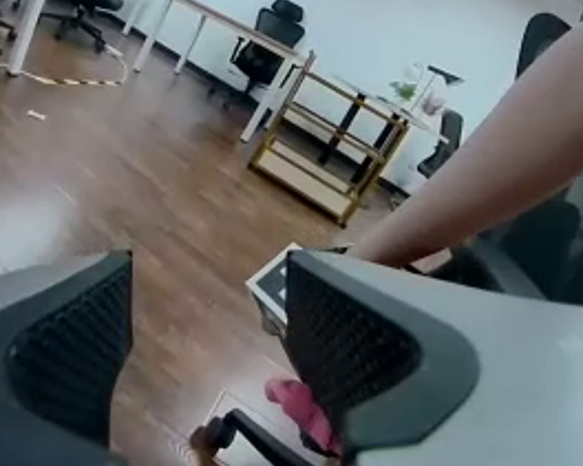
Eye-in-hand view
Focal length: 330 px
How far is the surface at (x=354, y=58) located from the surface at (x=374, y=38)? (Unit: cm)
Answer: 27.6 cm.
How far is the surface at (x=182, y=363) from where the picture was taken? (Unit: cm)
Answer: 82.9 cm.
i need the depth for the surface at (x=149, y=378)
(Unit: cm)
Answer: 74.5 cm.
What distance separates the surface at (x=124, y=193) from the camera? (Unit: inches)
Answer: 45.0 in.
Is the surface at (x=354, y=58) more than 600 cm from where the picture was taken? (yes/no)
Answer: No.
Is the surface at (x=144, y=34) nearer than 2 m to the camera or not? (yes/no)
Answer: No.
